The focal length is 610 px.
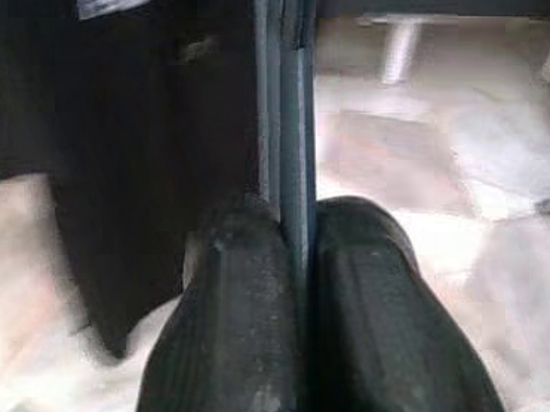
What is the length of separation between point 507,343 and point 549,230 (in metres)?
0.25

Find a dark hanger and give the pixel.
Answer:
(280, 51)

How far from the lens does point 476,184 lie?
43.89 inches

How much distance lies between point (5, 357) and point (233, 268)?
0.88m

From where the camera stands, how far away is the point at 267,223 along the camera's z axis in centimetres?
7.7

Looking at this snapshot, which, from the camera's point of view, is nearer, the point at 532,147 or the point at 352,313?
the point at 352,313

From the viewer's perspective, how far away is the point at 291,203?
8.3cm

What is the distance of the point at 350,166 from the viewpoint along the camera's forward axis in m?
1.12

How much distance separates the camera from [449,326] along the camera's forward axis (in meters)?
0.07

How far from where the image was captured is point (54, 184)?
1.473ft

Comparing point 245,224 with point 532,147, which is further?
point 532,147

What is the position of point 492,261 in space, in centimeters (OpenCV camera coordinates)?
(35.6, 9.0, 100.4)

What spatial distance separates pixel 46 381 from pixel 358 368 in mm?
851

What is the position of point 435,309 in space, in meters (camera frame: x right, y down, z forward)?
(0.017, 0.011, 0.067)

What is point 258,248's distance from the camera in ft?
0.24

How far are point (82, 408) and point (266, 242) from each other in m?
0.81

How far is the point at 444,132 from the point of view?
1.20m
